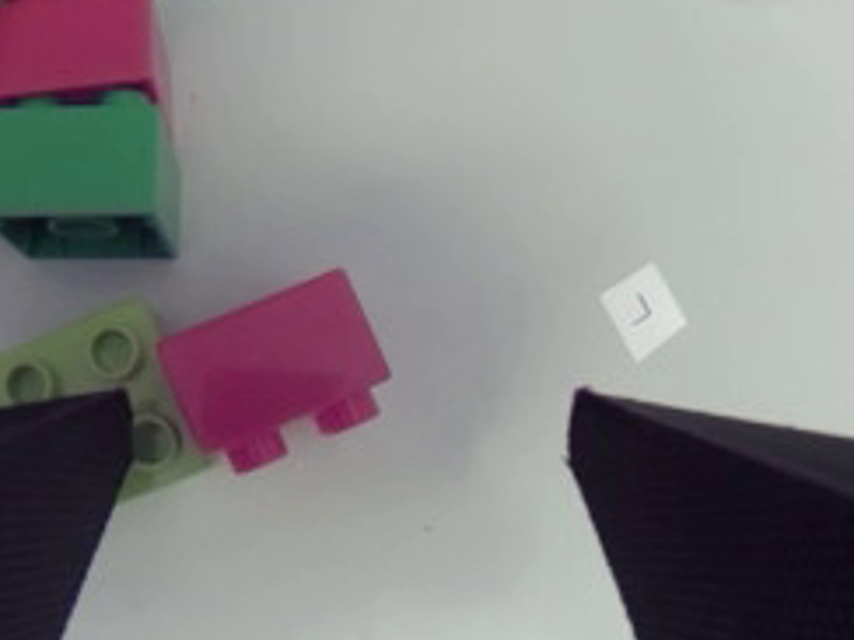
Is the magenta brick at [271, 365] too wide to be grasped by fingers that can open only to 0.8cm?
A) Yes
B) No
A)
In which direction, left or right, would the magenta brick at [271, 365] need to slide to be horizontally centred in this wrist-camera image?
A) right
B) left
A)
